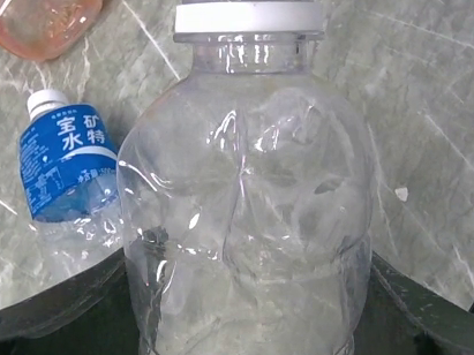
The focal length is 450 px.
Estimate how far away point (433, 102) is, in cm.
31.4
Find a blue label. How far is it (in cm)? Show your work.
Pixel: (66, 149)
Edge pixels: (20, 177), (105, 129)
Span in the image = √((105 − 20)² + (177 − 129)²) = 98 px
Physical span ≈ 7.1 cm
Distance from the camera = focal length × physical span / span in the image = 450 × 7.1 / 98 = 32.6 cm
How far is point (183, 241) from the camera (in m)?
0.09
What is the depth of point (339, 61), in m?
0.34
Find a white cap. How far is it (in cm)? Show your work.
Pixel: (43, 100)
Edge pixels: (27, 109), (62, 93)
Span in the image = √((62 − 27)² + (109 − 93)²) = 38 px
Physical span ≈ 2.8 cm
Distance from the camera = focal length × physical span / span in the image = 450 × 2.8 / 38 = 33.2 cm
